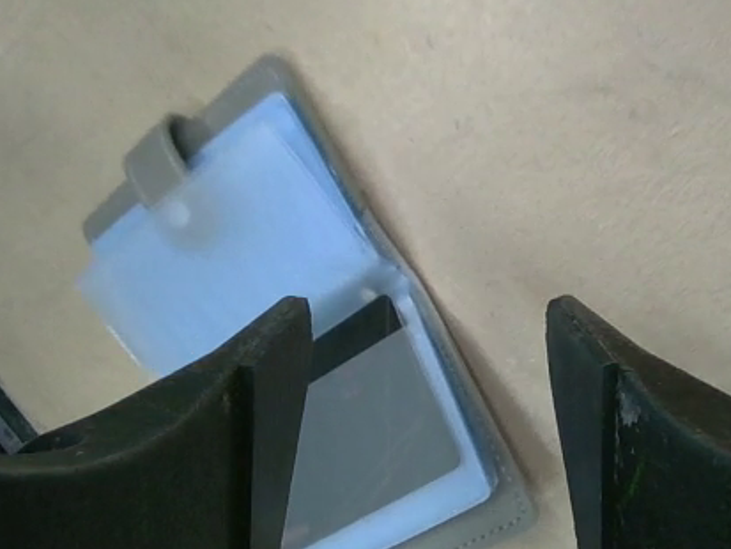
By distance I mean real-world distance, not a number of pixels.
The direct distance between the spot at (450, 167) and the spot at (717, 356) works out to 3 inches.
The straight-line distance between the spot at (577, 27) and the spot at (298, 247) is 4 inches.
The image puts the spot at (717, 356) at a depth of 7 inches.
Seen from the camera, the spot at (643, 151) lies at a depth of 7 inches.
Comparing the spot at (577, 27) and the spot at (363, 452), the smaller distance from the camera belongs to the spot at (577, 27).
